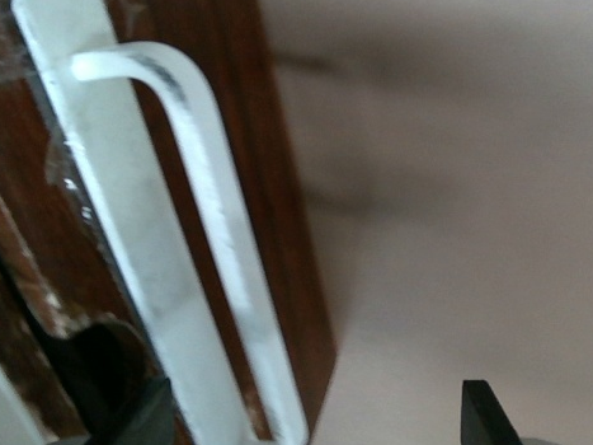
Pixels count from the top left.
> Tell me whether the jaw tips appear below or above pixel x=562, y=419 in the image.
above
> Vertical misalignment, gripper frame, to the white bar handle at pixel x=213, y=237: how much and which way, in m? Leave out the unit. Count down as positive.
-0.045
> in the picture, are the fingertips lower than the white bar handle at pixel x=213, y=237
yes
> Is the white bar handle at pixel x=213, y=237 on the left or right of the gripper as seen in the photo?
left
